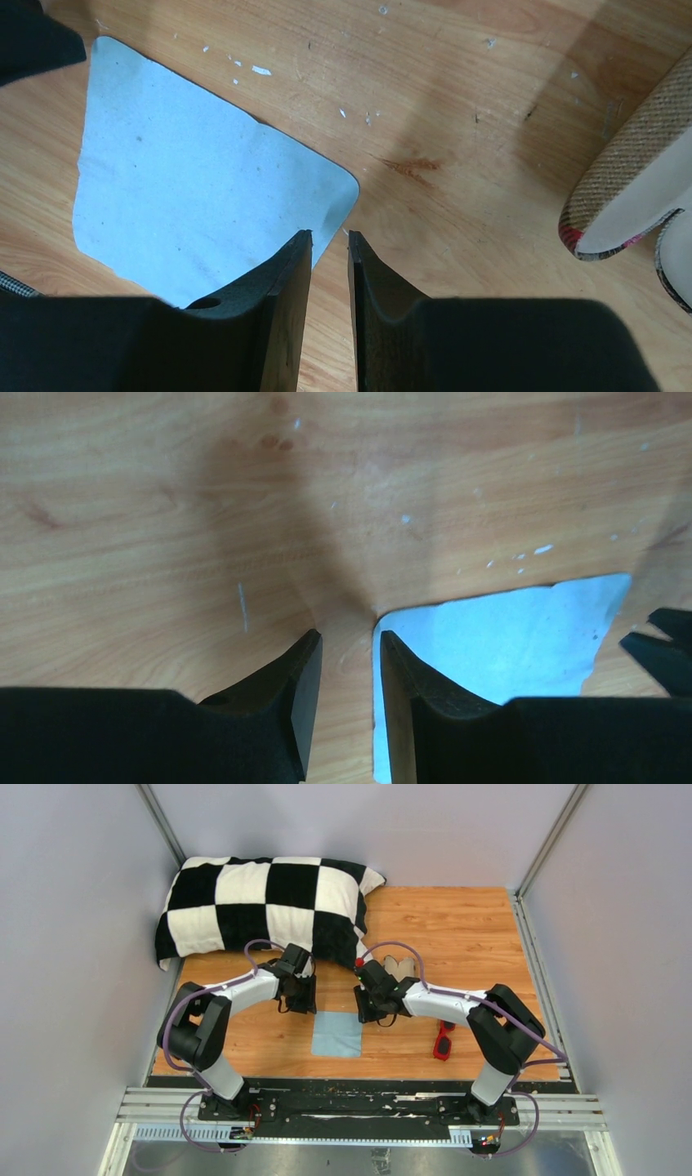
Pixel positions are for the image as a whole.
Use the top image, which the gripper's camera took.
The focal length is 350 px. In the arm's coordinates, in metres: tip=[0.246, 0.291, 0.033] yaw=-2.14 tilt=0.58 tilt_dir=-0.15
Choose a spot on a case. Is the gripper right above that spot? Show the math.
Case: pixel (629, 172)
Going straight down, the gripper lands at: (338, 225)
Offset right in the picture ≈ 0.085 m
Offset up in the picture ≈ 0.046 m
Picture right, in the arm's axes = (cos(yaw), sin(yaw)) = (cos(-2.14), sin(-2.14)) = (-0.539, -0.842)
Picture up, in the arm's axes = (-sin(yaw), cos(yaw)) = (0.842, -0.539)
Move = offset right × picture right + offset up × picture up = 0.085 × (-0.539, -0.842) + 0.046 × (0.842, -0.539) = (-0.007, -0.096) m
Target = tip + move = (0.246, 0.291) + (-0.007, -0.096) = (0.239, 0.195) m
Distance to move = √((-0.007)² + (-0.096)²) = 0.096 m
Lined up (within 0.02 m)? 0.096 ≥ 0.02, so no
